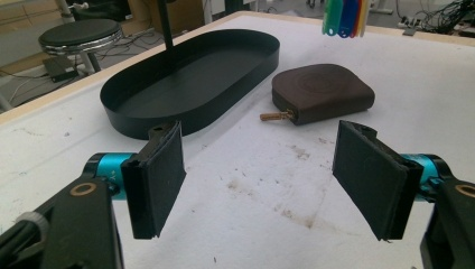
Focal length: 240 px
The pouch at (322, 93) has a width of 11.0 centimetres.
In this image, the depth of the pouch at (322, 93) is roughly 27.5 centimetres.
